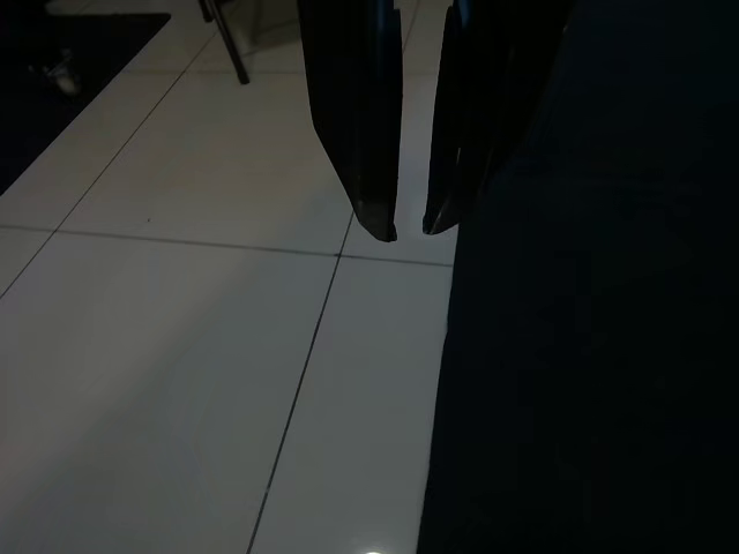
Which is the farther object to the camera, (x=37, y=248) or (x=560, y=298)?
(x=37, y=248)

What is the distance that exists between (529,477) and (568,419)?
7.0 centimetres

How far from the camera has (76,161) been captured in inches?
34.55

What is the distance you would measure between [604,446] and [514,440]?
0.262ft

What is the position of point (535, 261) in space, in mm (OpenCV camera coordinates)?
(201, -13, 572)

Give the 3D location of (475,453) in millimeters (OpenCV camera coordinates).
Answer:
(100, 172, 445)

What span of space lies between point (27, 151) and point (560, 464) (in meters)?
1.037

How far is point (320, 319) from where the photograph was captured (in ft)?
2.039

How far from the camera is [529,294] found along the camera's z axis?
1.783 ft

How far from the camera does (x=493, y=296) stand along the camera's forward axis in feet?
1.814

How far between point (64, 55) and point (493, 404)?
1.043 m

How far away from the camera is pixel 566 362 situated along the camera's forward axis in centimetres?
48.5

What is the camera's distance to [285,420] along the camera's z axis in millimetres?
537

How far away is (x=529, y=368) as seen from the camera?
1.597 ft

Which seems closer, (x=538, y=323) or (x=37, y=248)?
(x=538, y=323)

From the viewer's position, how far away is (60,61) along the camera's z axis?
3.095ft

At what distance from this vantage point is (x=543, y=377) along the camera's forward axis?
0.478 m

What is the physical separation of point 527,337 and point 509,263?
0.345 ft

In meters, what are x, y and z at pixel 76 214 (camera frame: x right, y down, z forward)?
(-0.518, -0.102, 0.828)

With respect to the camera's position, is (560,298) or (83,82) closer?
(560,298)

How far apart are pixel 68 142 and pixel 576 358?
96.0 cm
